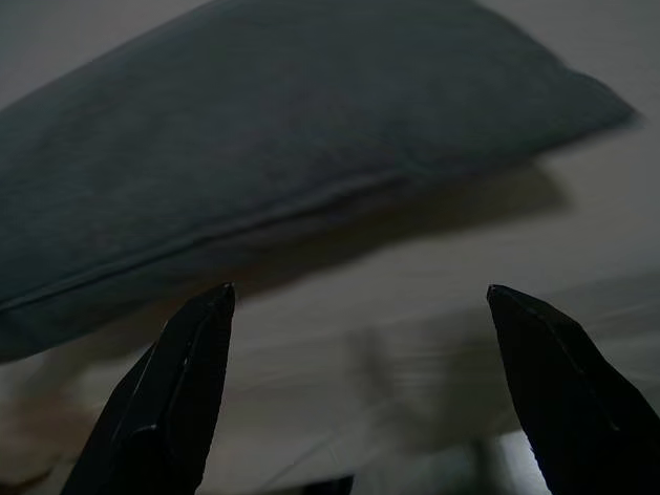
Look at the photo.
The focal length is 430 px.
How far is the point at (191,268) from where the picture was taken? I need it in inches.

7.3

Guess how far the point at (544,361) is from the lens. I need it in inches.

3.3

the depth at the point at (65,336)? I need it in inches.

7.6

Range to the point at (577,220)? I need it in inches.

8.6

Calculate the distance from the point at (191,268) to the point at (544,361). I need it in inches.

5.7

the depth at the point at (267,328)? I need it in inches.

10.3

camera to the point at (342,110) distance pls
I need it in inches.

7.2

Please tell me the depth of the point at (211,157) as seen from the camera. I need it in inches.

7.4

